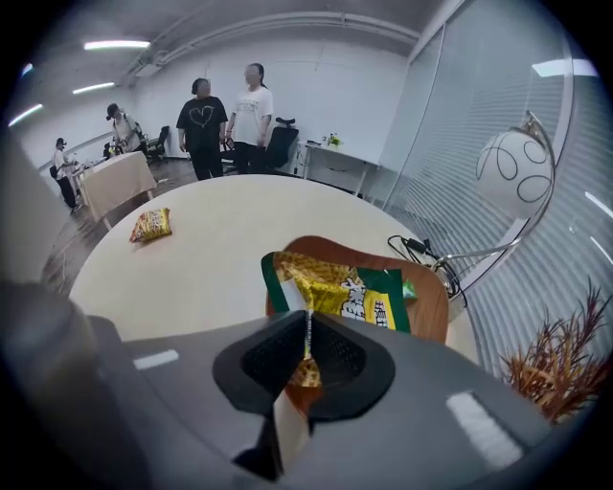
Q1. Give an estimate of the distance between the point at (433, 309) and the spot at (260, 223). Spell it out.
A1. thirty-eight centimetres

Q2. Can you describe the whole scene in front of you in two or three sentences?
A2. I'm in a white-walled, office-like room, facing a pale table with snack packaging on it, and a green and yellow packet is right by my gripper. Two people in a black and a white T-shirt stand beyond the table, and others are further back at the left near a cloth-covered table. On the right there is a glass partition with striped panels, a white globe-shaped lamp and a reddish-brown plant.

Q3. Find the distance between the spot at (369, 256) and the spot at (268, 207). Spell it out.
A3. thirty-one centimetres

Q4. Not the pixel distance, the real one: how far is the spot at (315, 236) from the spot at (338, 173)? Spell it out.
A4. two hundred forty-one centimetres

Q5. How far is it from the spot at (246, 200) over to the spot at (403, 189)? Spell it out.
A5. one hundred twelve centimetres

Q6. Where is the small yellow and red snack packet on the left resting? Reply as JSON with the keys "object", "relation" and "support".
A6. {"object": "small yellow and red snack packet", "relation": "on", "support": "pale round-edged table"}

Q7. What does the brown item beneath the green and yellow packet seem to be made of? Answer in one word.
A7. Wood

